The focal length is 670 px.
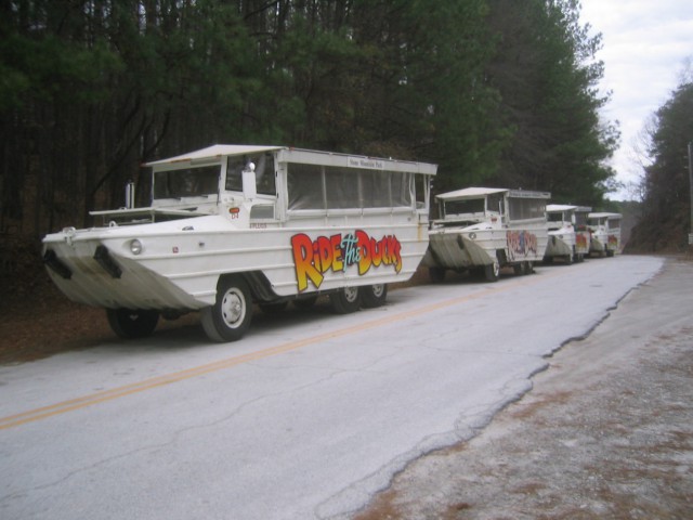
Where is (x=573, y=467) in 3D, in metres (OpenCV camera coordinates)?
(1.57, 1.43, 4.60)

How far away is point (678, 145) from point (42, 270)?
4251 cm

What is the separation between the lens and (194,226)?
29.8 feet

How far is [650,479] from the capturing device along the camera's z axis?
14.3 feet

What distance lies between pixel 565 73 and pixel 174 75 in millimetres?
25997

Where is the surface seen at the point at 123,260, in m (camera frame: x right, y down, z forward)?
(-2.70, 0.01, 8.09)

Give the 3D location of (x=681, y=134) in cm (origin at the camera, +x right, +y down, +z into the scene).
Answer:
(2239, -835, 4450)

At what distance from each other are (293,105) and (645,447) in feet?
37.4

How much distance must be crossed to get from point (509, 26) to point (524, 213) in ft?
43.9

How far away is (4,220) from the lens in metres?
15.3

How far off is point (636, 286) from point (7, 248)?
14.6 metres

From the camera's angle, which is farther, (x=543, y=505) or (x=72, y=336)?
(x=72, y=336)

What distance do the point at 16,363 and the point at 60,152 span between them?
7.96m

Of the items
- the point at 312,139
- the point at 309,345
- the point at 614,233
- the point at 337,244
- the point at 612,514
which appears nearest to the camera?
the point at 612,514

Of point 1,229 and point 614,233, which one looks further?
point 614,233

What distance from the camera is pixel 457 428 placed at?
5.46 meters

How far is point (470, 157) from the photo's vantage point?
21203mm

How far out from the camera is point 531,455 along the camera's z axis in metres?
4.84

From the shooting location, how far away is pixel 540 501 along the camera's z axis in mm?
4051

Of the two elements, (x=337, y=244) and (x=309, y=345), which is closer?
(x=309, y=345)

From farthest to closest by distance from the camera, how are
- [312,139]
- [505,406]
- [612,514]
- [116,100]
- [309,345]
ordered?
[312,139], [116,100], [309,345], [505,406], [612,514]

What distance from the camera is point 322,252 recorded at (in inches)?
448

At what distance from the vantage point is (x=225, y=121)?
45.6 ft
